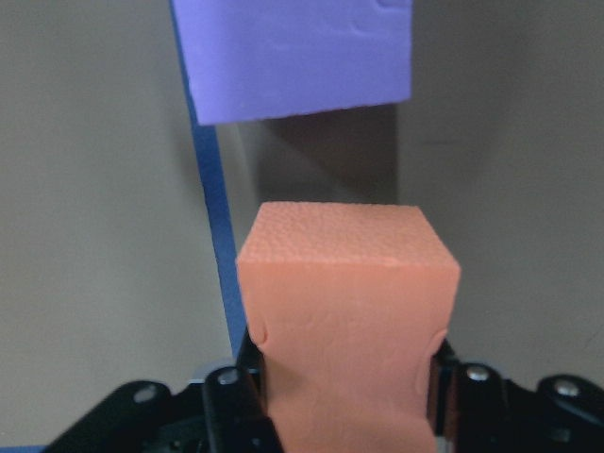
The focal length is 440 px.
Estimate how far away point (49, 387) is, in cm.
22.9
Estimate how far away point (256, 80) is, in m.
0.099
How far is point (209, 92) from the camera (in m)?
0.100
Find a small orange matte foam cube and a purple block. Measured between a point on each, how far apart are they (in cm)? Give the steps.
Small orange matte foam cube: at (349, 285), depth ≈ 11.7 cm
Purple block: at (265, 58), depth ≈ 9.7 cm
Gap across the image ≈ 5.6 cm
Depth gap = 11.7 − 9.7 = 2.0 cm
Total distance = √(gap across the image² + depth gap²) = √(5.6² + 2.0²) = 5.9 cm
